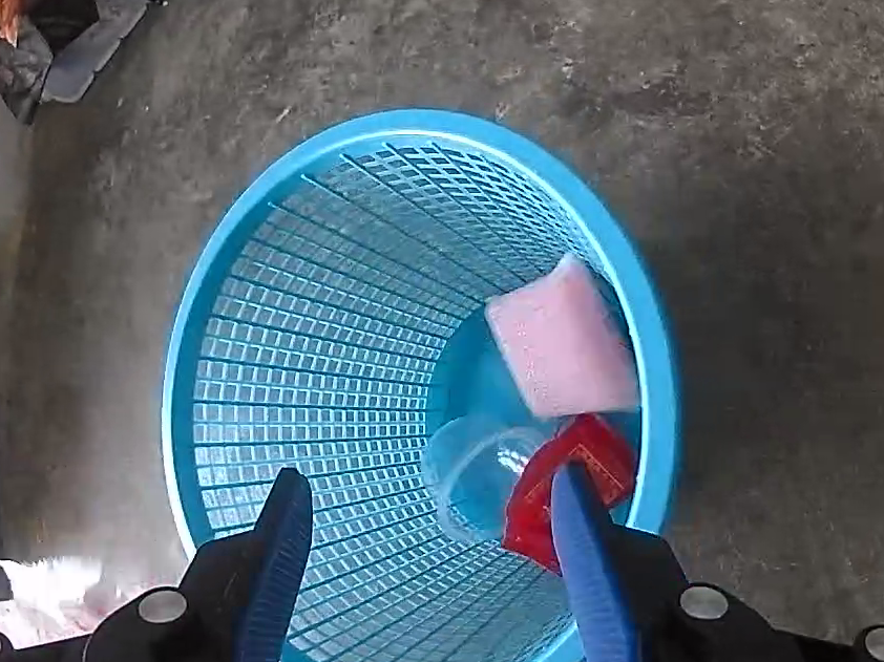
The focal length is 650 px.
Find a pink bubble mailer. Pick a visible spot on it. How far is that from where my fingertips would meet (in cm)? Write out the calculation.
Where the fingertips would meet: pixel (431, 504), depth: about 12.9 cm
Pink bubble mailer: pixel (565, 349), depth: about 35.7 cm
Forward = object depth - fingertip depth = 35.7 - 12.9 = 22.8 cm
Right of the fingertips: about 7.7 cm
Down from the fingertips: about -2.3 cm
Straight-line distance = sqrt(forward^2 + right^2 + down^2) = sqrt(22.8^2 + 7.7^2 + (-2.3)^2) = 24.2 cm
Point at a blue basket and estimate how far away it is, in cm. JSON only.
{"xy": [331, 336], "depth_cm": 37.6}
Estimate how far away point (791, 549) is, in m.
0.327
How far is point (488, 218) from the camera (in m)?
0.323
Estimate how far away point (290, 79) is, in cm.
61.2
